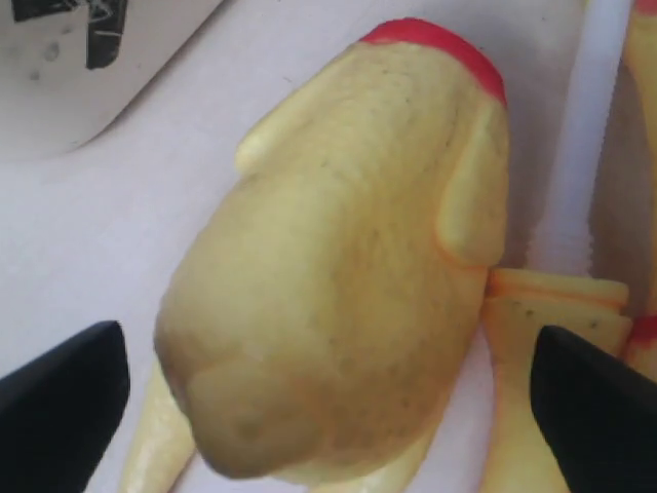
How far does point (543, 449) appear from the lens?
0.432 ft

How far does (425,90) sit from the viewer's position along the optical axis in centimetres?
13.2

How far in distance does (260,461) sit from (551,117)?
150mm

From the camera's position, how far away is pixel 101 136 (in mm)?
197

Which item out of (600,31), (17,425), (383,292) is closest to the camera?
(17,425)

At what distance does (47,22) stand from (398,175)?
10.1 centimetres

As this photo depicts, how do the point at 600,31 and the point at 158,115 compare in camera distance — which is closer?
the point at 600,31

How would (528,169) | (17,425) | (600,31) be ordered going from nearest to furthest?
(17,425) → (600,31) → (528,169)

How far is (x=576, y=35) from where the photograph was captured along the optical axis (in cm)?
18.6

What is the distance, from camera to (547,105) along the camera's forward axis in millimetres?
182

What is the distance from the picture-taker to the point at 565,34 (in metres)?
0.187

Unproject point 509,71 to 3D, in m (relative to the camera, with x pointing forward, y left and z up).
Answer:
(0.186, -0.067, 0.056)

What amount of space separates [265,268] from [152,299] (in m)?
0.094

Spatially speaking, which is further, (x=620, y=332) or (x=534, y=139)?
(x=534, y=139)

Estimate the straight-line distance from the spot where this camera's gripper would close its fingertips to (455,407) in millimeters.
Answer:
65

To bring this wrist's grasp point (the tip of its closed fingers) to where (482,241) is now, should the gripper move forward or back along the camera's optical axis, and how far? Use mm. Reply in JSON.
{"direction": "forward", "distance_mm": 19}

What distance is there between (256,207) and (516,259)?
0.099m

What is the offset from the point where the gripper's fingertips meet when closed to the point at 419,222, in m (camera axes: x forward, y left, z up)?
(0.008, -0.022, 0.032)

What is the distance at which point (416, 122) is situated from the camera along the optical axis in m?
0.130

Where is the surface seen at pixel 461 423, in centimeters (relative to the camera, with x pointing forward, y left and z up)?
(16.2, -4.3, -6.4)

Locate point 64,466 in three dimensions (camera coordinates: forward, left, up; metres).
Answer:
(0.095, 0.049, -0.045)

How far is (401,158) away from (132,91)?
0.111m

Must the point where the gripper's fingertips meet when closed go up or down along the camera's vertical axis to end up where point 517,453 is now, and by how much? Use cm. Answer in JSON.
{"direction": "down", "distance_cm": 2.8}

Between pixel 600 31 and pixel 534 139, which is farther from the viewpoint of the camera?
pixel 534 139

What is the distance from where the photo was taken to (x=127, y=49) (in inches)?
6.58

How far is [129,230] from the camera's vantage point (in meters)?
0.188

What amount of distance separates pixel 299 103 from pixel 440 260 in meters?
0.056
